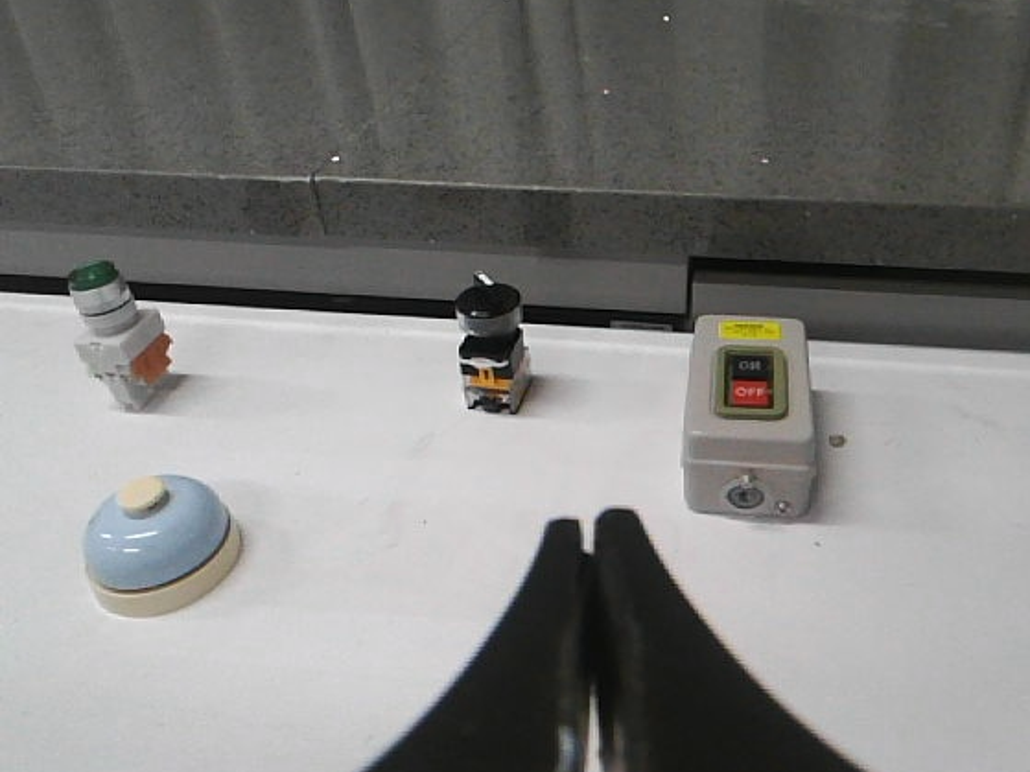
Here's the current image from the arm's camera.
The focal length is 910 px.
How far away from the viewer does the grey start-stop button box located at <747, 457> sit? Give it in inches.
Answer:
15.8
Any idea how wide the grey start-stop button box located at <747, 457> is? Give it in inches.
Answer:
2.2
